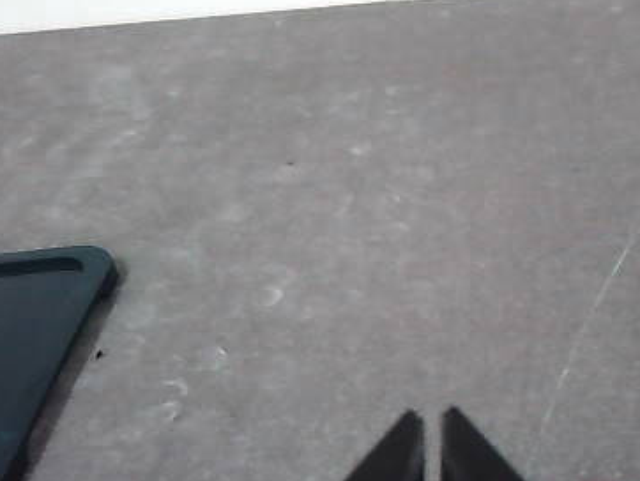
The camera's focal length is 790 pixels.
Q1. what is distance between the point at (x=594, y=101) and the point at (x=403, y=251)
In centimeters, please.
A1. Approximately 18.5 centimeters

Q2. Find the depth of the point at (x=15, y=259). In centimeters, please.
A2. Approximately 40.2 centimeters

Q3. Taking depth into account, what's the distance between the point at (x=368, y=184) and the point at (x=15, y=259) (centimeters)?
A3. Approximately 17.4 centimeters

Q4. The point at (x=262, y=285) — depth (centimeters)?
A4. Approximately 36.2 centimeters

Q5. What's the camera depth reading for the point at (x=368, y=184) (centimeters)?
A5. Approximately 42.3 centimeters

